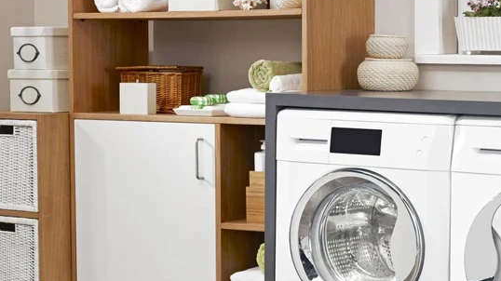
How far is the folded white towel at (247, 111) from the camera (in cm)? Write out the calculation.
Endpoints: (224, 109), (265, 111)
Actual span ~ 13.5 cm
Apparent span = sqrt((265 - 224)**2 + (111 - 109)**2) = 41 px
Focal length ~ 1070 px
Depth = focal length * actual span / apparent span = 1070 * 13.5 / 41 = 352.3 cm
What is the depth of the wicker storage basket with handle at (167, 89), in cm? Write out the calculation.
Endpoints: (120, 81), (203, 81)
Actual span ~ 30.0 cm
Apparent span = 203 - 120 = 83 px
Depth = focal length * actual span / apparent span = 1070 * 30.0 / 83 = 386.7 cm
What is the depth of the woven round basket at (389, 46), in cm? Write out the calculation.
Endpoints: (365, 46), (408, 48)
Actual span ~ 14.2 cm
Apparent span = sqrt((408 - 365)**2 + (48 - 46)**2) = 43 px
Depth = focal length * actual span / apparent span = 1070 * 14.2 / 43 = 353.3 cm
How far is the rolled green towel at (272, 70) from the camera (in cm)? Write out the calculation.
Endpoints: (248, 69), (301, 72)
Actual span ~ 17.4 cm
Apparent span = sqrt((301 - 248)**2 + (72 - 69)**2) = 53 px
Depth = focal length * actual span / apparent span = 1070 * 17.4 / 53 = 351.3 cm
